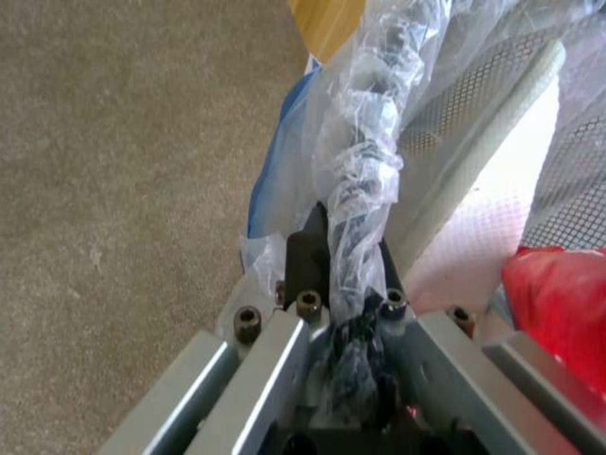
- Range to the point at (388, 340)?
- 9.9 centimeters.
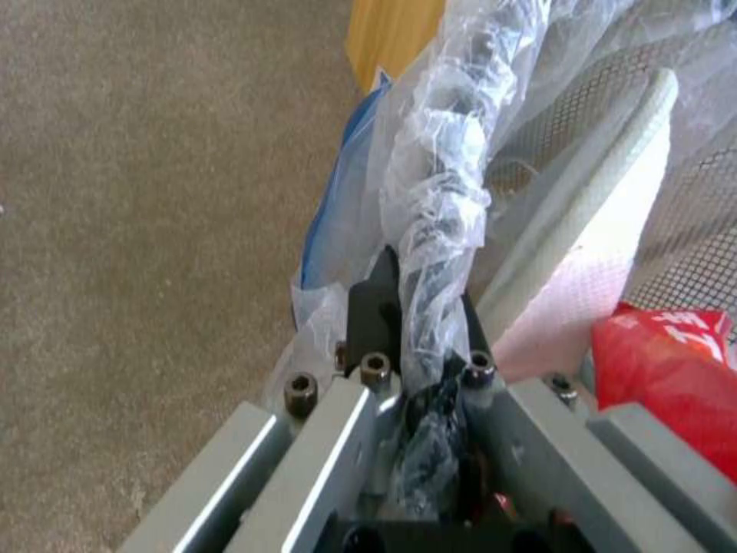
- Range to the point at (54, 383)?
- 37.5 centimeters.
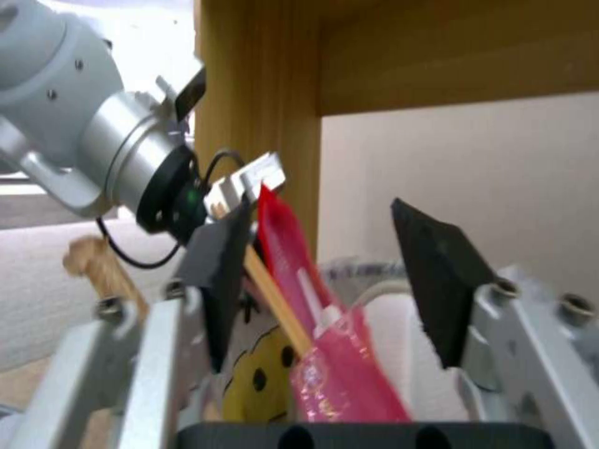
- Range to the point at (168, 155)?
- 24.7 centimeters.
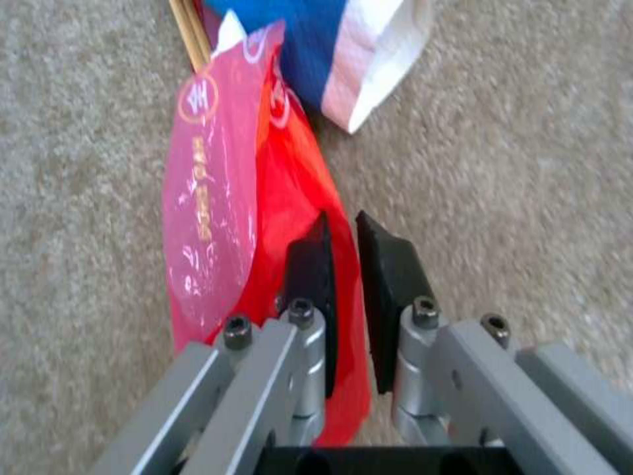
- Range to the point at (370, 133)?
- 15.4 centimeters.
